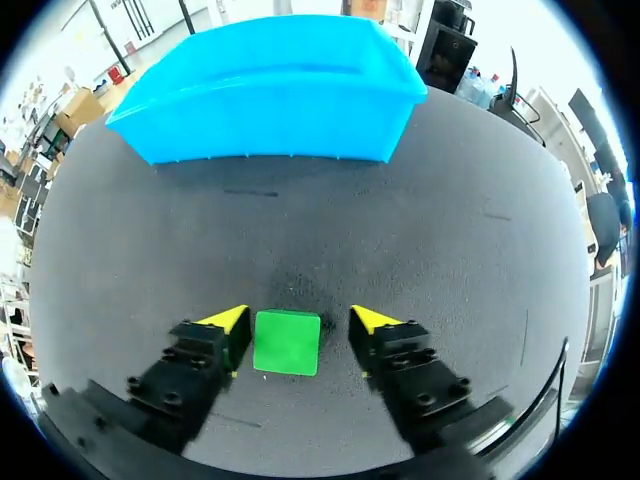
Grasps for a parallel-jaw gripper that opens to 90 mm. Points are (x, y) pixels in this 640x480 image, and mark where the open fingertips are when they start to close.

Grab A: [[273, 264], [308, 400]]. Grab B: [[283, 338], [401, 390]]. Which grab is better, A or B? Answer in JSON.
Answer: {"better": "A", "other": "finger_hits_object"}

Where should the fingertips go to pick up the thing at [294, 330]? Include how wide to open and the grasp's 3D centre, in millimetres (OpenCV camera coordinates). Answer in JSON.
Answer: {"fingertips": [[246, 331], [337, 339]], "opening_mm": 50, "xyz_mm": [-9, 55, 103]}

